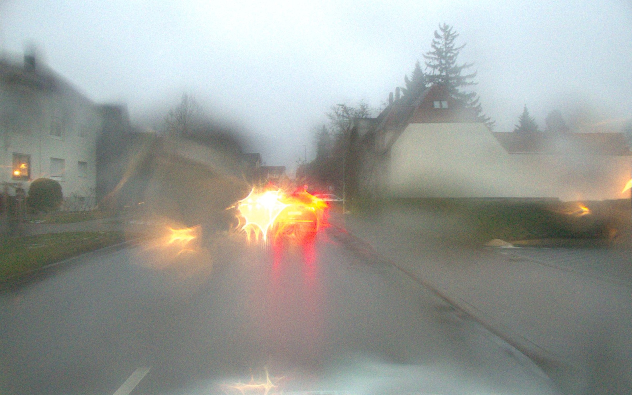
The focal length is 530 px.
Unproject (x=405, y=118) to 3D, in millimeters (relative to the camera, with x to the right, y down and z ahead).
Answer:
(7124, -6129, 45141)

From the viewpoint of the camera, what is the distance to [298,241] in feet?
65.3

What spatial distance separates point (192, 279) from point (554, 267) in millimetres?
6832

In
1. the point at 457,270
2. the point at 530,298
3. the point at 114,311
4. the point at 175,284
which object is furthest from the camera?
the point at 457,270

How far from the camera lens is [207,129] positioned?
50.3 m

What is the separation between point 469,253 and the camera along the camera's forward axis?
1274cm

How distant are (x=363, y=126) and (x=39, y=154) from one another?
1354 inches

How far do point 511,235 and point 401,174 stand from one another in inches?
1074

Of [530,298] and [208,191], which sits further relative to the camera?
[208,191]

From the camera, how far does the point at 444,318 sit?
280 inches

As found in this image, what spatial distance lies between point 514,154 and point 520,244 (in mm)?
29598

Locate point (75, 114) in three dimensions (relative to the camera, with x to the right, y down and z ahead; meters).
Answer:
(-18.30, -5.68, 39.66)

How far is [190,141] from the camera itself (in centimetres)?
4975

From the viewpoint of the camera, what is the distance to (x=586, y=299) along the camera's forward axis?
7315 millimetres

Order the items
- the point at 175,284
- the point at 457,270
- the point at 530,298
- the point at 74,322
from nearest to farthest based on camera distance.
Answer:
1. the point at 74,322
2. the point at 530,298
3. the point at 175,284
4. the point at 457,270

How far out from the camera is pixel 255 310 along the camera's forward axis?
7.28m

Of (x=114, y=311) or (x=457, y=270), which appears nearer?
(x=114, y=311)

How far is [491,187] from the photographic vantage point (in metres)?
42.3

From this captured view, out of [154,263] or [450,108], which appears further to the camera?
[450,108]

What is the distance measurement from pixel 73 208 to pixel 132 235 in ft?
77.8

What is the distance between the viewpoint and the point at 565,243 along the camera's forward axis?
14714 millimetres

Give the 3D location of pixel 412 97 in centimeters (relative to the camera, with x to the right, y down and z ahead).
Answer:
(1238, -1247, 7184)

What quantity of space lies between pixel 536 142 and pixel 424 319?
1571 inches
